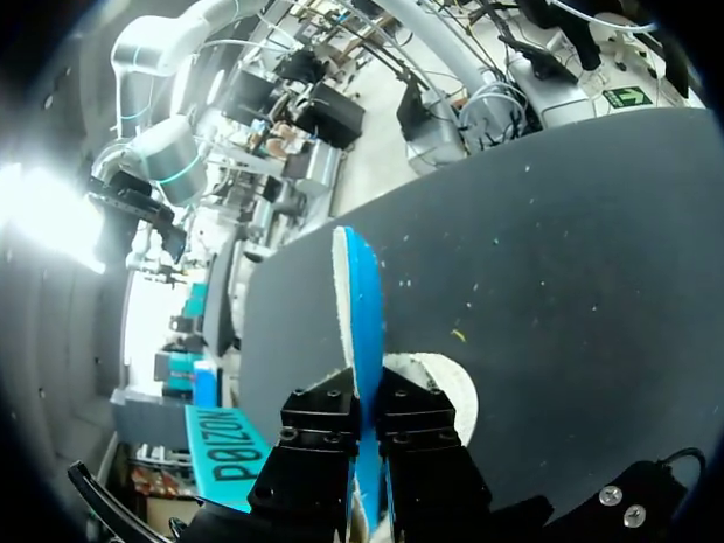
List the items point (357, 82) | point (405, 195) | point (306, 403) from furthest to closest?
1. point (357, 82)
2. point (405, 195)
3. point (306, 403)

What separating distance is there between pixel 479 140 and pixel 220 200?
3.702 metres

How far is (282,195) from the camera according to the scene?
2.193 metres

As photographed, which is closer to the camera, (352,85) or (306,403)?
(306,403)

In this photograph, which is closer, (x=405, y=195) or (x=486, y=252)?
(x=486, y=252)

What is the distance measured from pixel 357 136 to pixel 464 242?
84.07 inches

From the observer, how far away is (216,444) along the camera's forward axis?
0.309m

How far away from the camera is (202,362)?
4.262 feet

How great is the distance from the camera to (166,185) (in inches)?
12.63

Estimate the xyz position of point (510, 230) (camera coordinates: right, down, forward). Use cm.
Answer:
(10.5, -3.0, 15.1)

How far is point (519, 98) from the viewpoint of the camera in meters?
0.593

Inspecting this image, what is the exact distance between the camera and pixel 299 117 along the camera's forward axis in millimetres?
1767

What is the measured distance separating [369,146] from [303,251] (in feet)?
5.548

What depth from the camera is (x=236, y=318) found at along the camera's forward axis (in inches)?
44.91

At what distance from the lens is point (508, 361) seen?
131mm

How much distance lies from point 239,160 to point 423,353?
7.261 ft

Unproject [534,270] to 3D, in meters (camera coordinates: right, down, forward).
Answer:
(0.111, -0.002, 0.132)

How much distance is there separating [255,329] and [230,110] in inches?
86.50

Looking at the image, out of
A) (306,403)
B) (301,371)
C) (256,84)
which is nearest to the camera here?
(306,403)

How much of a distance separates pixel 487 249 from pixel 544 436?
13.6cm

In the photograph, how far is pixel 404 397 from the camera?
8.1cm

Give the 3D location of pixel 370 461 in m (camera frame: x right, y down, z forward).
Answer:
(0.004, 0.086, 0.088)

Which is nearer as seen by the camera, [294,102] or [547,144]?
[547,144]
